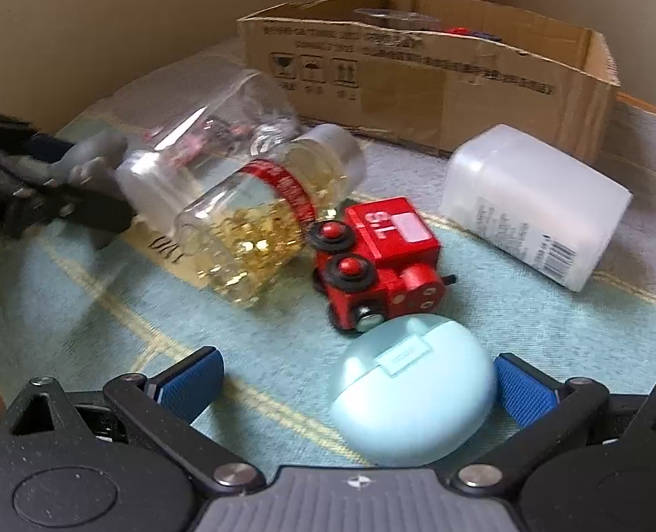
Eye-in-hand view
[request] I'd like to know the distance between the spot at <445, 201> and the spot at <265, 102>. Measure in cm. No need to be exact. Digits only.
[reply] 11
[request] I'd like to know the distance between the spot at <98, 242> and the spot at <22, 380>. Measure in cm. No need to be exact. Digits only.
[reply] 9
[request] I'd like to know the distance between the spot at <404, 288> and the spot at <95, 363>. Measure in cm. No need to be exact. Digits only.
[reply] 13
